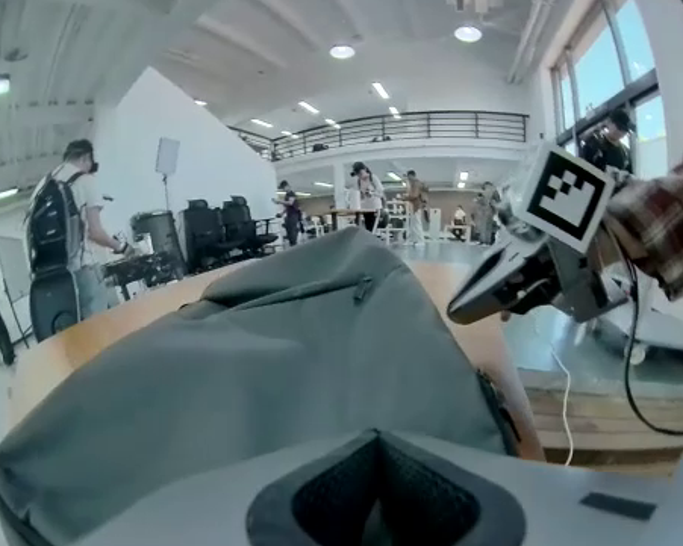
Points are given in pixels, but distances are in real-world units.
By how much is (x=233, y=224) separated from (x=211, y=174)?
1217 mm

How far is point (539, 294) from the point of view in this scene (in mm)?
193

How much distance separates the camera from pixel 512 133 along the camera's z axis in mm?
4464

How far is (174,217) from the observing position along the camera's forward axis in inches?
123.79

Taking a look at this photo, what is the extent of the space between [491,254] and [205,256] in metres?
3.851

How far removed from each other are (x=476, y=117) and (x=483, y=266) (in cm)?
680.2

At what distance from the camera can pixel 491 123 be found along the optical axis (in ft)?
15.526

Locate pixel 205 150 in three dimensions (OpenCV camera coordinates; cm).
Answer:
(-243.1, -223.8, 373.8)

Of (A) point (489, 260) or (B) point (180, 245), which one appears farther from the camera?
(B) point (180, 245)

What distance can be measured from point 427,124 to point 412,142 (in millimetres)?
696

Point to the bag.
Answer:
[271, 366]

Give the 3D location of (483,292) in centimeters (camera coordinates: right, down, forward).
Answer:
(15.0, 1.7, 21.4)

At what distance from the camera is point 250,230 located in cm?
374.9

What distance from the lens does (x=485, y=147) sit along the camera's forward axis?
4891 mm

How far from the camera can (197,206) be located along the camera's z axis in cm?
319.2

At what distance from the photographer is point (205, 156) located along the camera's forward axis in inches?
147.69

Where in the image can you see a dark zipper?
[502, 409]

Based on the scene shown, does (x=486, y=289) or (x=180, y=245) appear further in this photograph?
(x=180, y=245)
